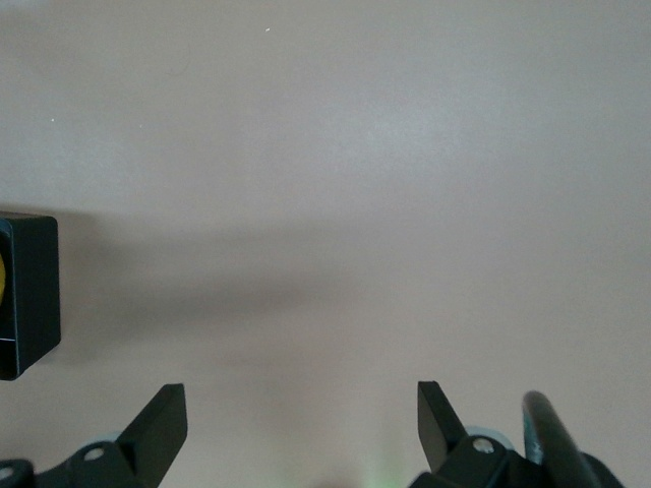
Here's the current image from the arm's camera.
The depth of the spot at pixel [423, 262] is 62.7 centimetres.
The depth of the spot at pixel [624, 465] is 67.5 centimetres.
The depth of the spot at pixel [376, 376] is 66.5 centimetres.
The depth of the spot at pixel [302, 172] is 60.9 centimetres.
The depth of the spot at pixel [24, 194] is 63.2 centimetres.
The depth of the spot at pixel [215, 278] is 64.5 centimetres.
